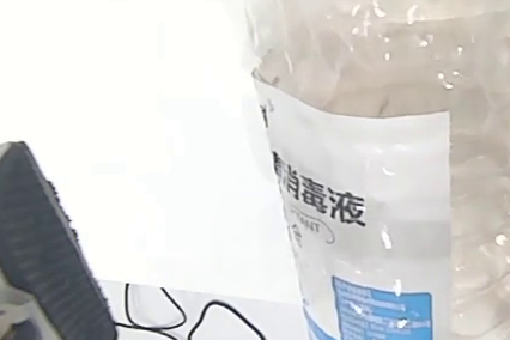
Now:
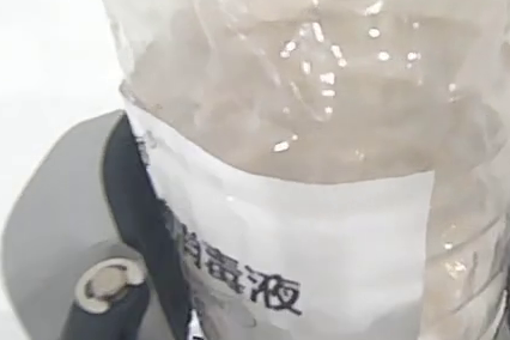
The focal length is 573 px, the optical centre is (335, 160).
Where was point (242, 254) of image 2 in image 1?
[326, 178]
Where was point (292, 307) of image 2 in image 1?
[359, 219]
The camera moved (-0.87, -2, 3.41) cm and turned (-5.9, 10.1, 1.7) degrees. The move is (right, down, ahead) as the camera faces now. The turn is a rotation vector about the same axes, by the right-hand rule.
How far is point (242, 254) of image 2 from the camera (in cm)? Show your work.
Match in image 1: (326, 178)
Lens distortion: small
Without the rotation = (326, 178) rotated by (5.9, -10.1, -1.7) degrees = (223, 120)
Disparity in y = 120 - 254 = -134 px
Pixels from centre = 120 - 160 = -40 px
Depth = (focal length * move down - pixels from centre * move ahead) / disparity = (573 * (-2) - (-40) * 3.41) / (-134) = (-1146 - (-136.4)) / (-134) = -1009.6 / (-134) = 7.5 cm
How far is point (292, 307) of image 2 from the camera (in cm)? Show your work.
Match in image 1: (359, 219)
Lens distortion: small
Without the rotation = (359, 219) rotated by (5.9, -10.1, -1.7) degrees = (258, 161)
Disparity in y = 161 - 307 = -146 px
Pixels from centre = 161 - 160 = 1 px
Depth = (focal length * move down - pixels from centre * move ahead) / disparity = (573 * (-2) - 1 * 3.41) / (-146) = (-1146 - 3.41) / (-146) = -1149.41 / (-146) = 7.9 cm
